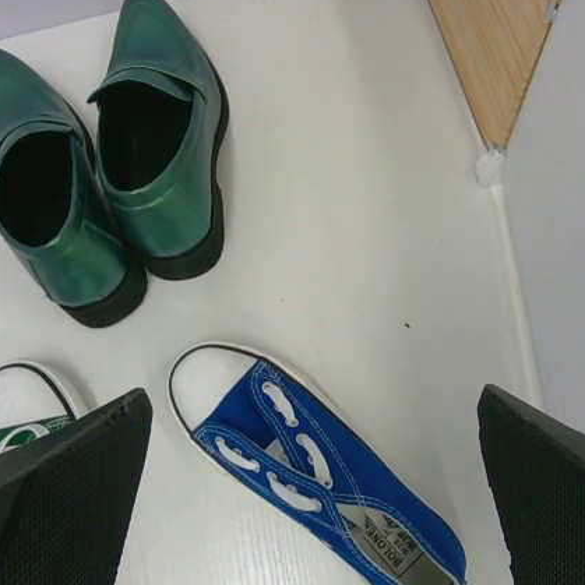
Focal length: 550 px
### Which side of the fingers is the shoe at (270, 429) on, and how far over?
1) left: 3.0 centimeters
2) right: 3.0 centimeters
1

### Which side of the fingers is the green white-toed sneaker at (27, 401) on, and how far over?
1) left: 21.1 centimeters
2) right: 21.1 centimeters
1

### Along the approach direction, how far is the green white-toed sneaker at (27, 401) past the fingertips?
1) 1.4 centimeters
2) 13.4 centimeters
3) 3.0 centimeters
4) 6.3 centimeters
2

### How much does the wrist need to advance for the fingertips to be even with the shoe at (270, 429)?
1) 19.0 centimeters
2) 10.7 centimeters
2

